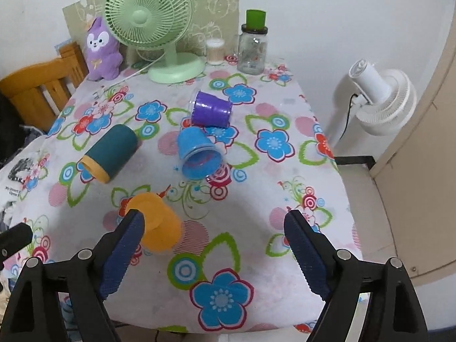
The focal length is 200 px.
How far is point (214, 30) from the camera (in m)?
0.562
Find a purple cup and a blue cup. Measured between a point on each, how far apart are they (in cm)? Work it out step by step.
Purple cup: at (210, 111), depth ≈ 37.6 cm
Blue cup: at (199, 160), depth ≈ 34.4 cm
Gap across the image ≈ 9.4 cm
Depth gap = 37.6 - 34.4 = 3.2 cm
Distance = √(gap across the image² + depth gap²) = √(9.4² + 3.2²) = 9.9 cm
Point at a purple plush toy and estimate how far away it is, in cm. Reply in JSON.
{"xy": [104, 58], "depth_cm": 51.1}
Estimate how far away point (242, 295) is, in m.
0.230
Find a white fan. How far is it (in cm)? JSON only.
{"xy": [385, 106], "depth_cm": 49.7}
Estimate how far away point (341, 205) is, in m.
0.303
